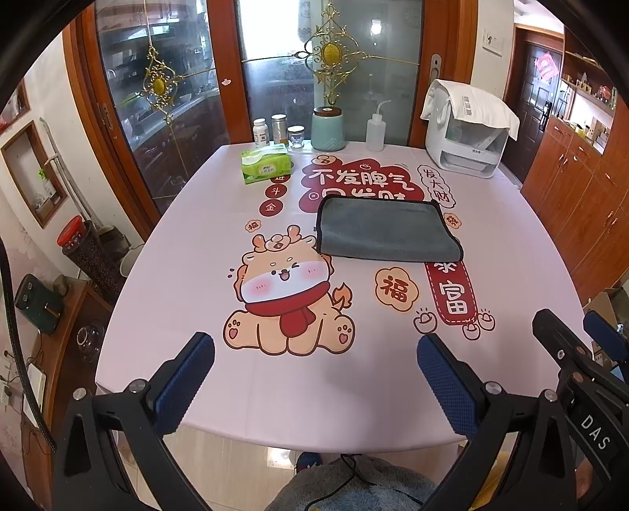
> which is nearer, pixel (330, 364) or pixel (461, 423)
Pixel (461, 423).
> Looking at this photo, what's the depth of pixel (417, 116) (cm)?
69.5 centimeters.
> dist pixel (474, 135) to pixel (371, 150) (cm)?
36.3 centimeters.
> Camera distance of pixel (371, 150) (cm)?
74.2 centimeters.
